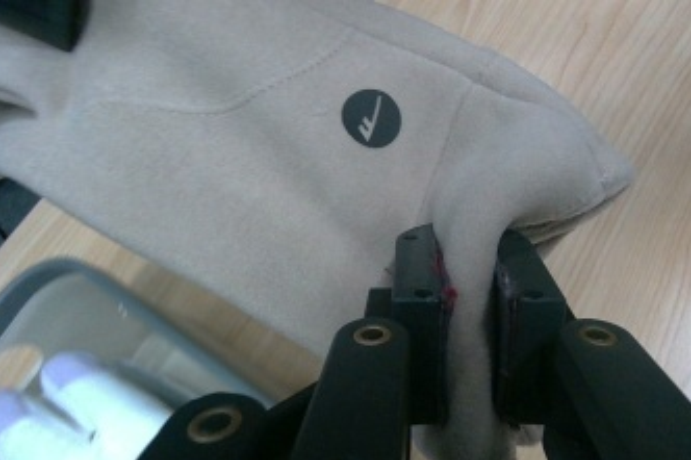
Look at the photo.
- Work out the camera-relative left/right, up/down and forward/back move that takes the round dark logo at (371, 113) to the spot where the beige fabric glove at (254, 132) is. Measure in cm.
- Left 3.3 centimetres, down 0.6 centimetres, back 0.3 centimetres
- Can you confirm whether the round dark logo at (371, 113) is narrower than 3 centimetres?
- Yes
